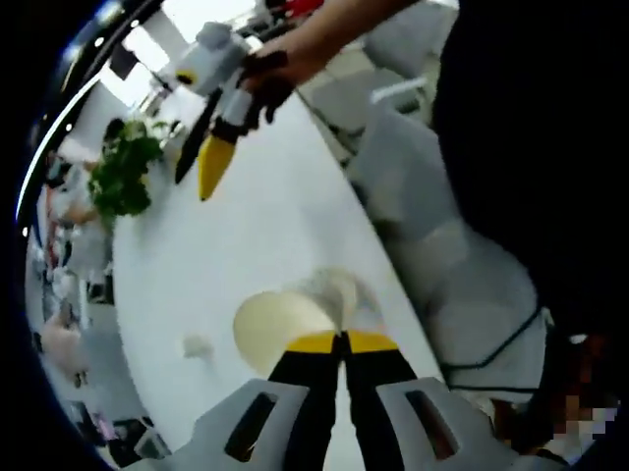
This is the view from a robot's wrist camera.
Question: Is the gap between the camera and the point at (x=202, y=275) smaller than 60 centimeters? Answer in JSON.
Answer: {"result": true}

Question: What's the distance to the point at (x=316, y=191) from the camera position in cm? Answer in JSON.
Answer: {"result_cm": 38.3}

Question: What's the range from the camera to the point at (x=344, y=231) in cm? Answer in JSON.
Answer: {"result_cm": 35.4}

Question: How far is it from the point at (x=316, y=191) over to the point at (x=307, y=271) in cm? Answer in JSON.
Answer: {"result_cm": 14.8}

Question: How far off is the point at (x=308, y=257) from the point at (x=246, y=228) in cm? Answer in JSON.
Answer: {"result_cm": 15.5}

Question: How distant is the point at (x=202, y=275) from the point at (x=238, y=357) in cm? Answer in JSON.
Answer: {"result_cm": 20.2}

Question: Estimate the camera's range to the point at (x=308, y=257). Give it in cm. Answer in JSON.
Answer: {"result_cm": 35.8}

